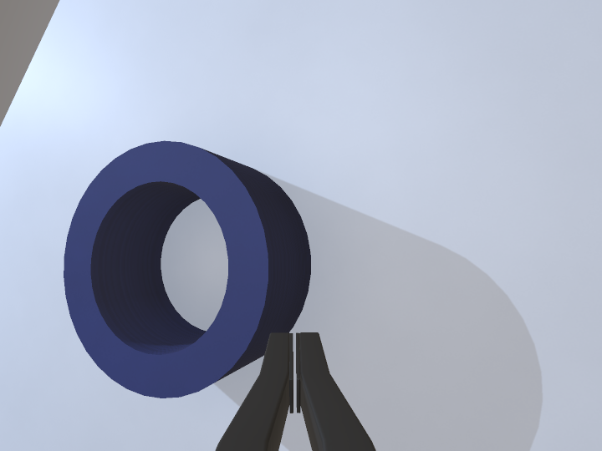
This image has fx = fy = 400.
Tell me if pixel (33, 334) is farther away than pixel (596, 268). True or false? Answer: true
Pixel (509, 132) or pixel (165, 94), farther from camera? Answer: I think pixel (165, 94).
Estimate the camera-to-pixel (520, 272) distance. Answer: It's about 16.5 cm away.
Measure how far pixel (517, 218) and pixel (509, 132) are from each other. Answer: roughly 3.7 cm
